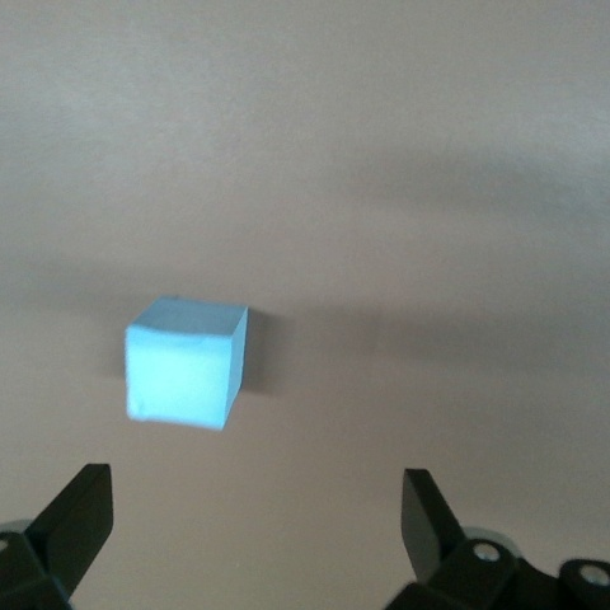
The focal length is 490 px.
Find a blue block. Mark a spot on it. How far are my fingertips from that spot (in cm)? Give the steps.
Where the fingertips would meet: at (257, 496), depth: about 16.4 cm
Blue block: at (184, 343), depth: about 27.6 cm
Ahead = object depth - fingertip depth = 27.6 - 16.4 = 11.2 cm
Right of the fingertips: about -4.8 cm
Down from the fingertips: about -4.4 cm
Distance = sqrt(ahead^2 + right^2 + down^2) = sqrt(11.2^2 + (-4.8)^2 + (-4.4)^2) = 13.0 cm
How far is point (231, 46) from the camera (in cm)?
27.8
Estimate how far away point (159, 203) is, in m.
0.309
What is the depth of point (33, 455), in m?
0.375
